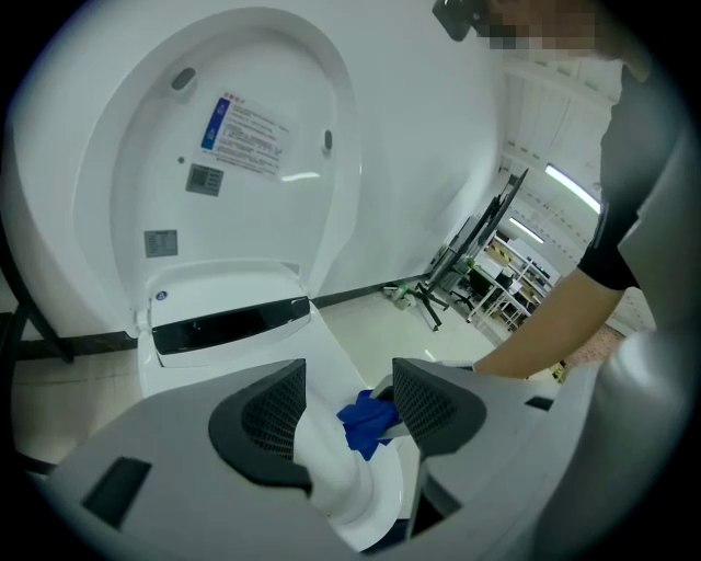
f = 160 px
The distance between the lens and the cloth at column 367, row 422 is 9 inches.
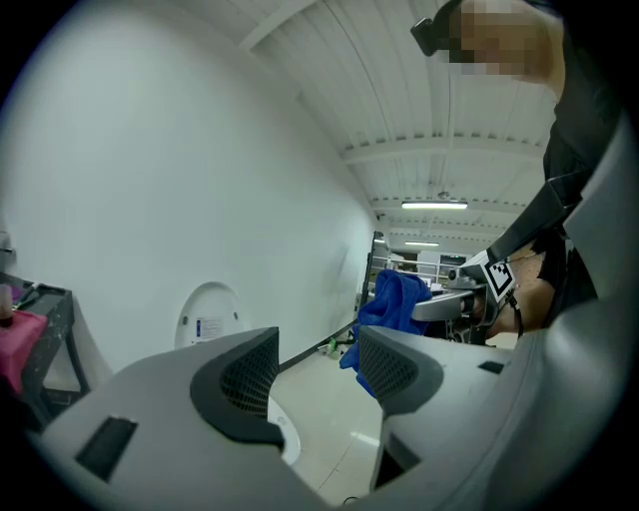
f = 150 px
The distance between the lens and the point at column 238, row 170 is 35 inches.
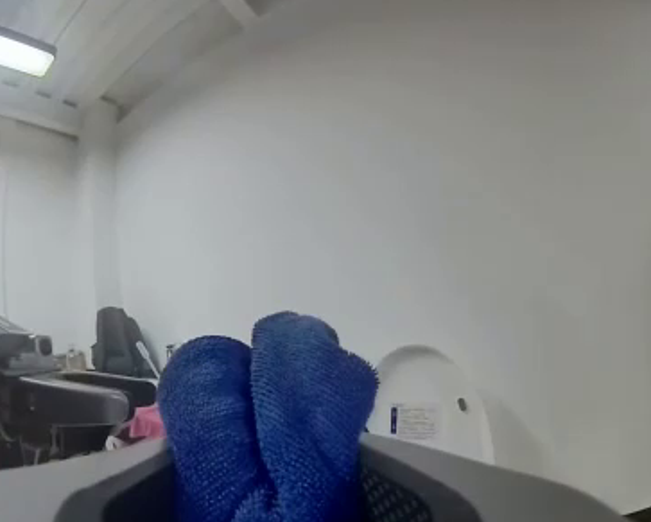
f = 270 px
The distance between the lens and the point at column 171, row 334 is 54 inches.
